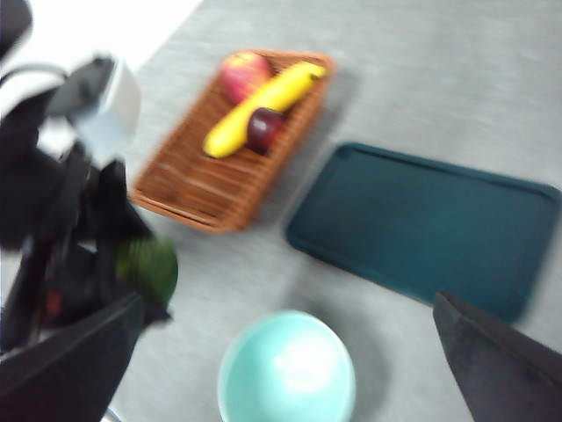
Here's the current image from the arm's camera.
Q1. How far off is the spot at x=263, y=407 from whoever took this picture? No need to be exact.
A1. 15 inches

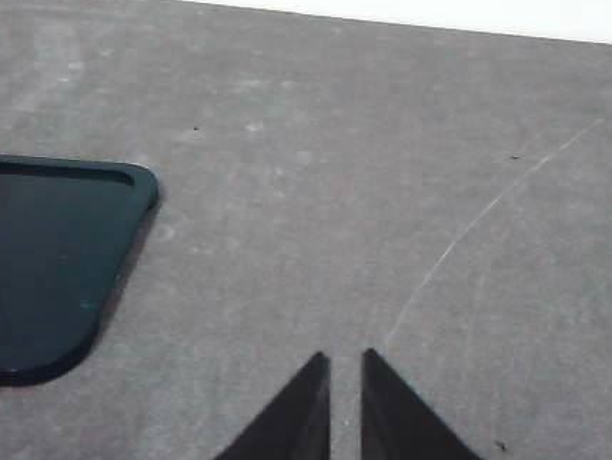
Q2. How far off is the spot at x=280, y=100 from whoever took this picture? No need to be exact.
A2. 20 inches

